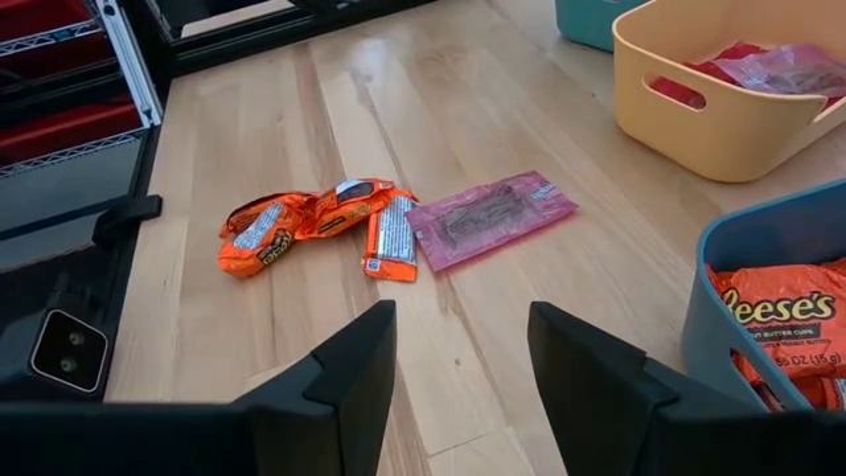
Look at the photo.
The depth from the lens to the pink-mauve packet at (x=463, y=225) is 31.0 cm.
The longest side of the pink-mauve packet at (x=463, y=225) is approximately 10.9 cm.
